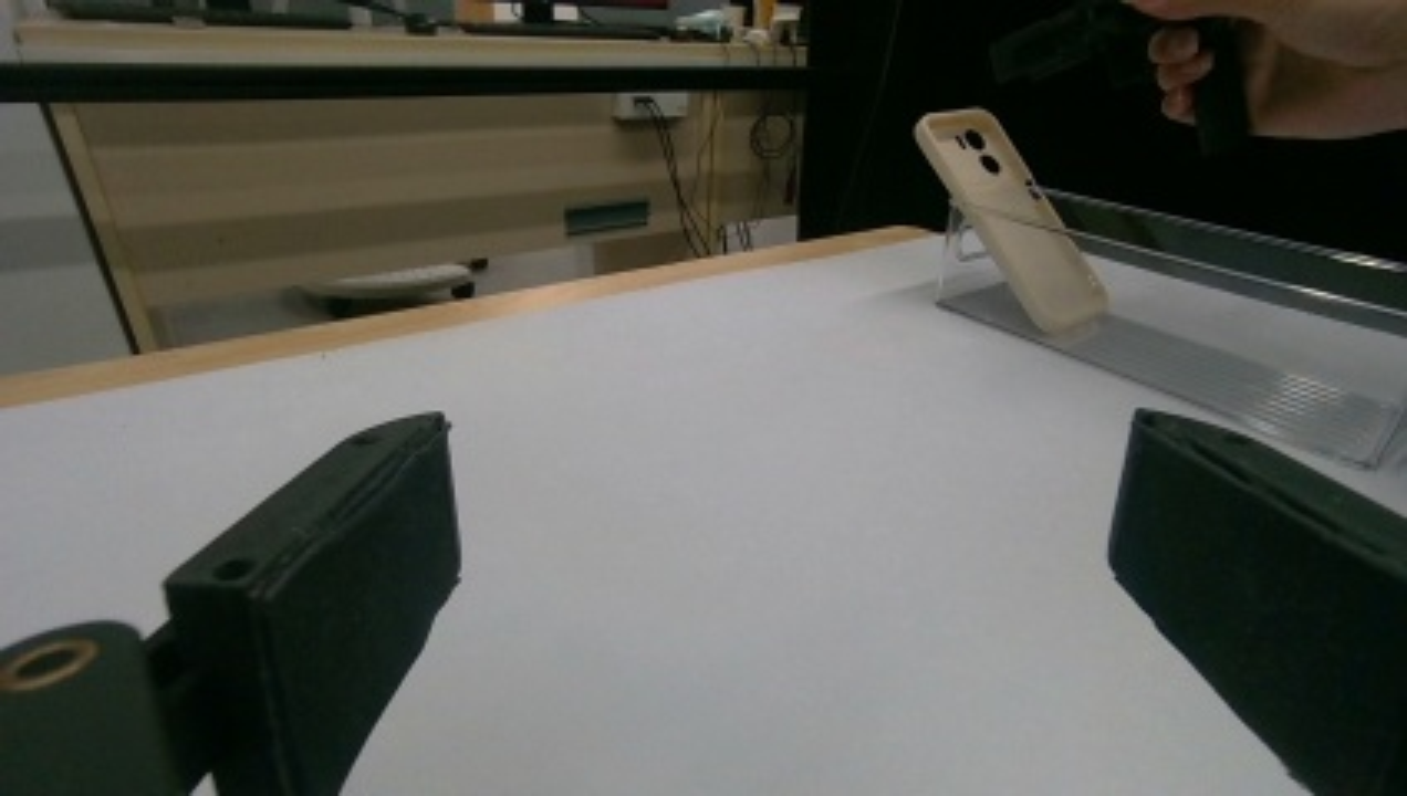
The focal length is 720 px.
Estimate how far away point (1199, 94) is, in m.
0.422
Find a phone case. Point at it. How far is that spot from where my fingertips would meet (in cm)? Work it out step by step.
Where the fingertips would meet: pixel (766, 445), depth ≈ 11.4 cm
Phone case: pixel (963, 140), depth ≈ 50.1 cm
Forward = object depth − fingertip depth = 50.1 − 11.4 = 38.7 cm
Right of the fingertips ≈ 17.1 cm
Down from the fingertips ≈ -18.7 cm
Straight-line distance = √(forward² + right² + down²) = √(38.7² + 17.1² + (-18.7)²) = 46.3 cm
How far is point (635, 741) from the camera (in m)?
0.189
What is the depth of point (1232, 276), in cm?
42.0
